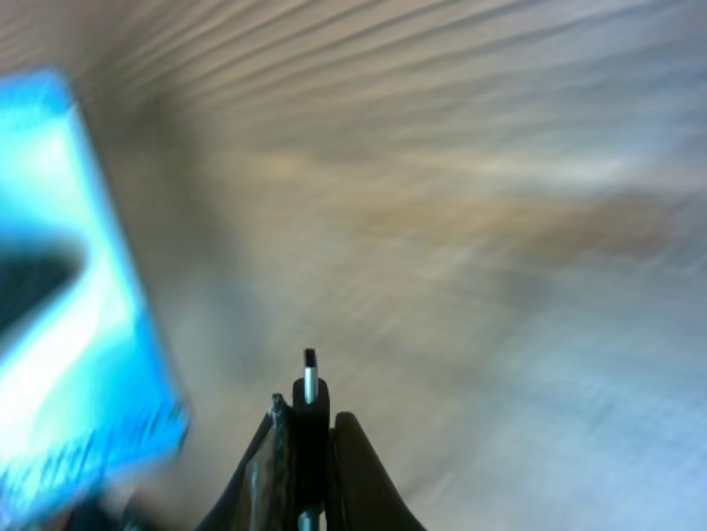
Let me know the depth of pixel [342, 171]. Use centimeters. No need to be exact. Just the number.
17
farther from camera: pixel [36, 288] or pixel [444, 108]?
pixel [36, 288]
Order pixel [648, 53] and pixel [489, 447] by distance to the camera: which is closest?
pixel [648, 53]
Estimate the distance from the camera to pixel [112, 401]. Use centimeters. No need to be exact. Just the number.
19
